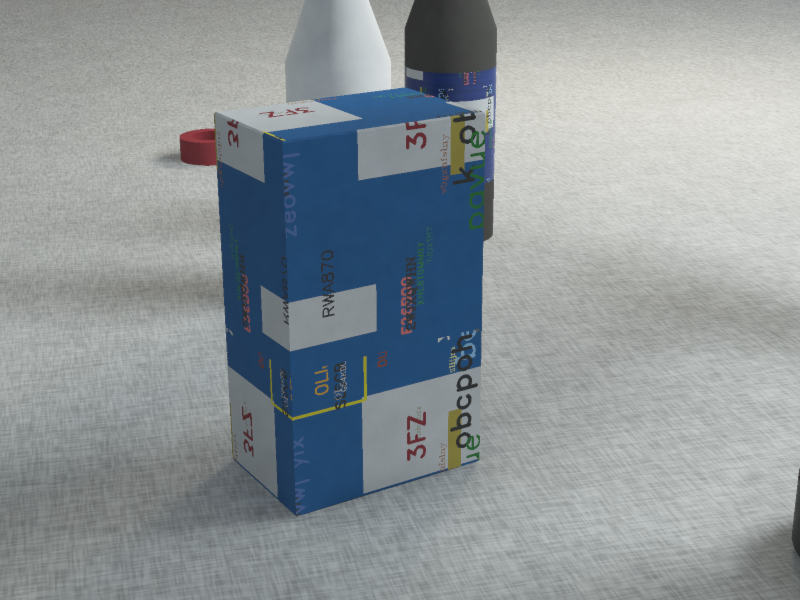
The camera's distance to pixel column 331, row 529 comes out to 535 mm.
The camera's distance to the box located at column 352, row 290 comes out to 525 mm.
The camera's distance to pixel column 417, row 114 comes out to 530 mm.
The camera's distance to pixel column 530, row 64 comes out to 1490 mm.
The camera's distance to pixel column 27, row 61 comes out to 1523 mm.
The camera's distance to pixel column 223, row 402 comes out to 650 mm.
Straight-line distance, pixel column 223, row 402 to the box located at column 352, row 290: 151 mm.
